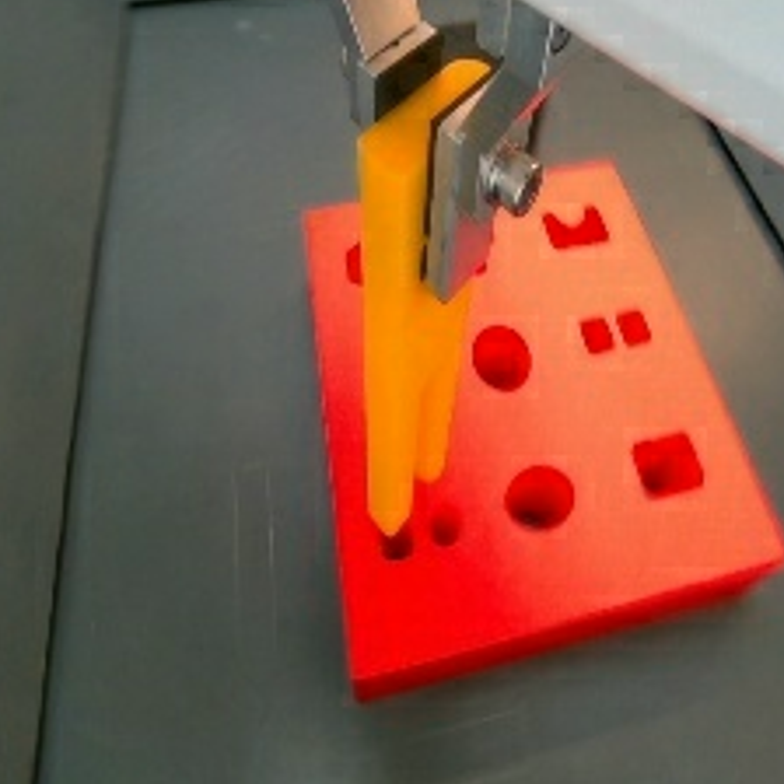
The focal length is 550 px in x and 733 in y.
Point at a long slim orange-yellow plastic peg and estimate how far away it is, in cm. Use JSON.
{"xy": [414, 341], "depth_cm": 15.8}
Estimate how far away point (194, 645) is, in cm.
30.2
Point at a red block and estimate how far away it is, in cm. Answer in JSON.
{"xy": [582, 491], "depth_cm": 29.2}
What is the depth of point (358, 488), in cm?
29.2
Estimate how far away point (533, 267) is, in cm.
35.9
